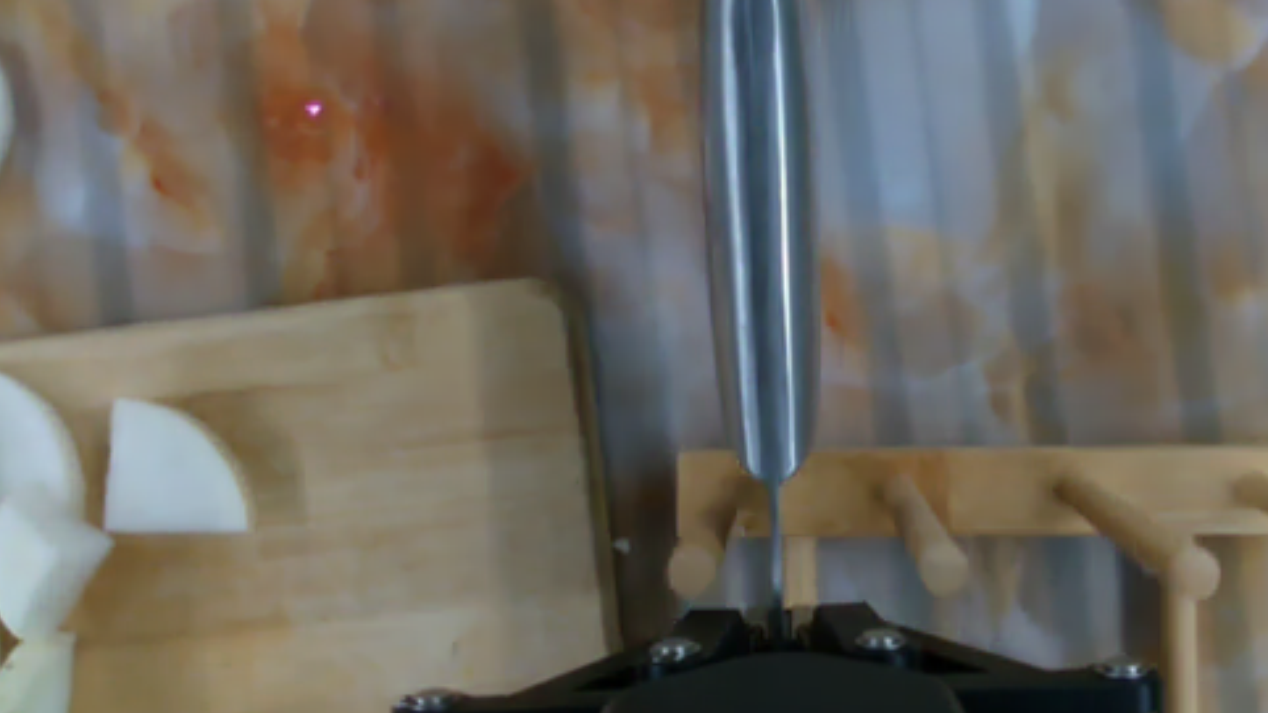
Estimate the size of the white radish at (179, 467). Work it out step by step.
True span ≈ 3.0 cm
Endpoints: (109, 467), (238, 467)
Span in pixels = 238 − 109 = 129 px
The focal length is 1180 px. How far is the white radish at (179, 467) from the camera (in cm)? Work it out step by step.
Distance from the camera = focal length × true span ÷ span in pixels = 1180 × 3.0 ÷ 129 = 27.4 cm
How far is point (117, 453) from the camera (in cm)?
28.9
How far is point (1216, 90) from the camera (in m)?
0.32
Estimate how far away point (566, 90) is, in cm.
31.9
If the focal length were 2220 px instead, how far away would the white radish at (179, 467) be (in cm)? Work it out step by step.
Distance from the camera = focal length × true span ÷ span in pixels = 2220 × 3.0 ÷ 129 = 51.6 cm
